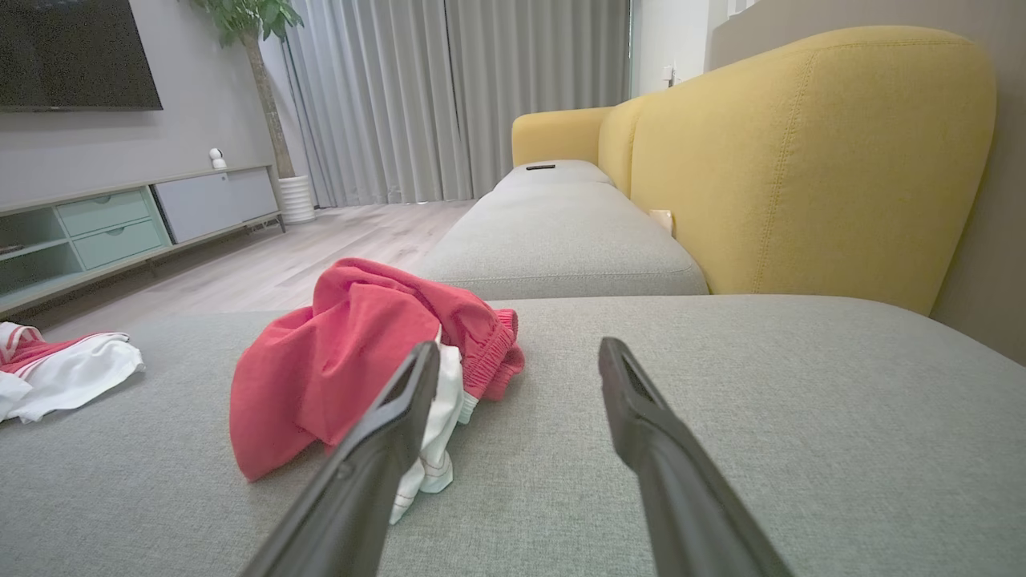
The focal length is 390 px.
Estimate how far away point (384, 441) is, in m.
0.076
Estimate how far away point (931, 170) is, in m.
0.495
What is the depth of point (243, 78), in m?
3.000
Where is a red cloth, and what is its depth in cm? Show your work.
Pixel: (322, 359)
Edges: (231, 392), (488, 307)
Span in the image = √((488 - 231)² + (392 - 307)²) = 271 px
Physical span ≈ 15.9 cm
Distance = focal length · physical span / span in the image = 390 · 15.9 / 271 = 22.9 cm
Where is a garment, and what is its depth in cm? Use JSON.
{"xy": [69, 369], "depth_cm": 36.1}
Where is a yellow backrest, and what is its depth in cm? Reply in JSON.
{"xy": [810, 151], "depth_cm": 51.3}
